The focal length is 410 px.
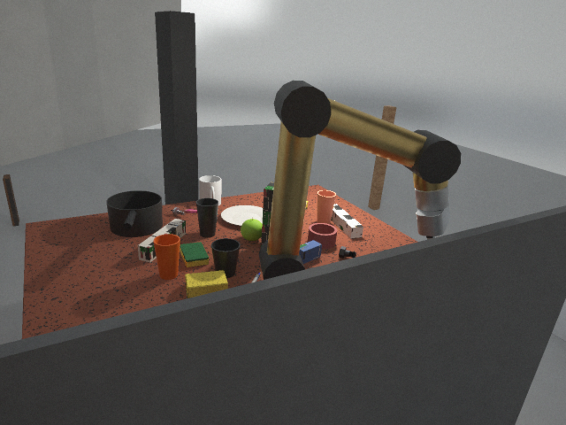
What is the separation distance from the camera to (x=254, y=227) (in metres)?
1.276

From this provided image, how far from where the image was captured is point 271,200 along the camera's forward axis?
1.201 m

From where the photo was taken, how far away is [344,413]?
0.702 metres

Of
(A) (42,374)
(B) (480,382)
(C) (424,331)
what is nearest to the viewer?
(A) (42,374)

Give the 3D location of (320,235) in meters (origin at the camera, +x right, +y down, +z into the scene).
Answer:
(0.118, 0.071, 1.277)

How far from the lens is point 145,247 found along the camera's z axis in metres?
1.136

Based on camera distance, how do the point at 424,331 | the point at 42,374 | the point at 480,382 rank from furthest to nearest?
the point at 480,382, the point at 424,331, the point at 42,374

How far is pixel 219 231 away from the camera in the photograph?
53.59 inches

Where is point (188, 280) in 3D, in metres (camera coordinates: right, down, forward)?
(-0.235, 0.169, 1.014)

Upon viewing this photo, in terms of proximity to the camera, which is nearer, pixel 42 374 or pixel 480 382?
pixel 42 374

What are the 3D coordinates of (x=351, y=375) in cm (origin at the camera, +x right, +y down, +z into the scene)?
(11.3, 26.9, 67.0)

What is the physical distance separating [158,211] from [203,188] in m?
0.247

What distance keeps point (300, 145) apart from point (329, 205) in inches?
25.46

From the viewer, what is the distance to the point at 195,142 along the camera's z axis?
246.2 cm

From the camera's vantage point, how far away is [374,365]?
2.271 feet

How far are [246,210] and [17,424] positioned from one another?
3.736 ft

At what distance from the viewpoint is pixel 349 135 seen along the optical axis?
2.677 ft

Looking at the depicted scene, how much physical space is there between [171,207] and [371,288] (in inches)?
42.19

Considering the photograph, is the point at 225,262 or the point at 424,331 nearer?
the point at 424,331

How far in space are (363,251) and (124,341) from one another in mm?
964

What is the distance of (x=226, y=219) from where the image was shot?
56.06 inches

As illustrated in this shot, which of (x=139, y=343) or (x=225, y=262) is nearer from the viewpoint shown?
(x=139, y=343)

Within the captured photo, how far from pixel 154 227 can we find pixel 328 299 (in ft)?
2.910
